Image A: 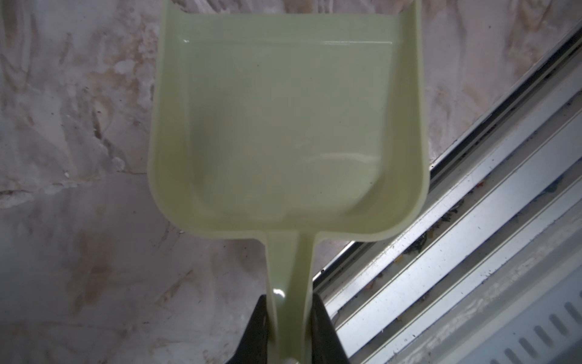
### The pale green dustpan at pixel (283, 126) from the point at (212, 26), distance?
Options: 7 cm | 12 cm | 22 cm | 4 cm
7 cm

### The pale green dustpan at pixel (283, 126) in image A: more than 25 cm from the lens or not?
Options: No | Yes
No

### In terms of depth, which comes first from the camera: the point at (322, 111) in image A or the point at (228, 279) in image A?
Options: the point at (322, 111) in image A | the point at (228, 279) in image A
the point at (322, 111) in image A

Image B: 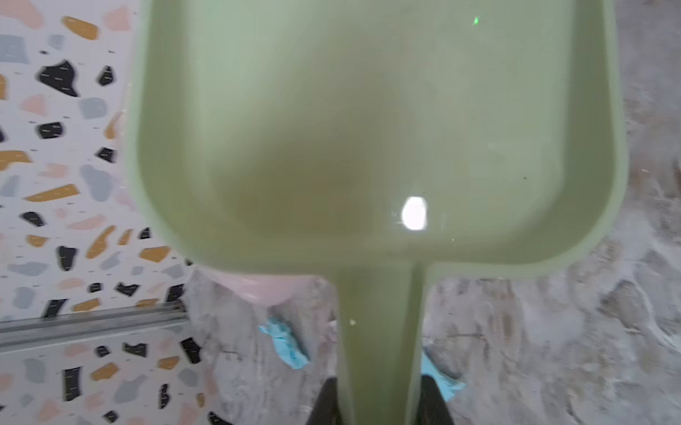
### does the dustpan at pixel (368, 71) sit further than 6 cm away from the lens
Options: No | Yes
Yes

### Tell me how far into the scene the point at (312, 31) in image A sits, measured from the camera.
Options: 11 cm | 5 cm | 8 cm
11 cm

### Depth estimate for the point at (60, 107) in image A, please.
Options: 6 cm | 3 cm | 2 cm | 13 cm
13 cm

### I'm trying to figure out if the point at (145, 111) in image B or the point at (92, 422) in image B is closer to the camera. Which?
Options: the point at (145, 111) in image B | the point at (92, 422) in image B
the point at (145, 111) in image B

